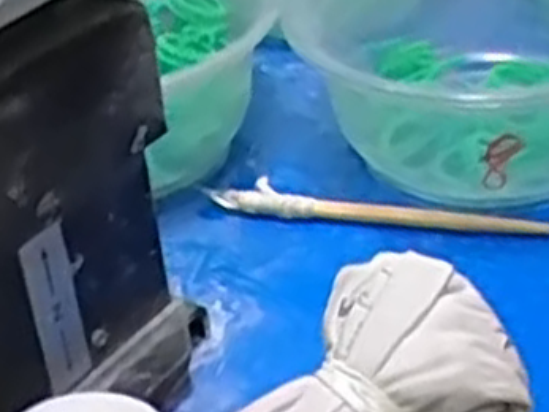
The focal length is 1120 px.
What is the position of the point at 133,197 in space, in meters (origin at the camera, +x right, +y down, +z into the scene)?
(-0.038, -0.002, 0.304)

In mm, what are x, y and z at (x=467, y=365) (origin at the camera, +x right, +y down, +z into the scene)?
(46, 38, 267)

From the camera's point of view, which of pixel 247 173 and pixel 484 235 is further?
pixel 247 173

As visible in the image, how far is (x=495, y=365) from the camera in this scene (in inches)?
10.66

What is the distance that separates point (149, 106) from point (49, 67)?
0.123ft

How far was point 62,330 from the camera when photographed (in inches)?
11.61

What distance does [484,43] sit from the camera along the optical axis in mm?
456

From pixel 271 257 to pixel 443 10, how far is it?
0.145 meters

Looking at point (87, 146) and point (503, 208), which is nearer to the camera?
point (87, 146)

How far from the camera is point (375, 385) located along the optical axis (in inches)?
10.34

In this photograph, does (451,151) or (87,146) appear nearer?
(87,146)

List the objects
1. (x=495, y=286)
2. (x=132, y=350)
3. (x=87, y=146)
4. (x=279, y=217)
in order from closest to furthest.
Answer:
(x=87, y=146)
(x=132, y=350)
(x=495, y=286)
(x=279, y=217)

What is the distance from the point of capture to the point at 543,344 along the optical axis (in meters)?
0.325

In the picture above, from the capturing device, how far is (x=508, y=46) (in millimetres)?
452

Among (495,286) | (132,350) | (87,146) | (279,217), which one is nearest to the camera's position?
(87,146)

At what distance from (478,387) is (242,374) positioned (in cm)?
8.6

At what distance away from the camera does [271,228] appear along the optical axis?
15.07 inches

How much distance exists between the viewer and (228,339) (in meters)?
0.340

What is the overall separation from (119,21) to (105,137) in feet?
0.097

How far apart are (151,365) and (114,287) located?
2.4 centimetres

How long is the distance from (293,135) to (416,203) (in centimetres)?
7.4

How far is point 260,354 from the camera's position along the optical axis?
1.093ft

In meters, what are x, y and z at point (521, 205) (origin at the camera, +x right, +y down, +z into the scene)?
(0.082, 0.000, 0.373)
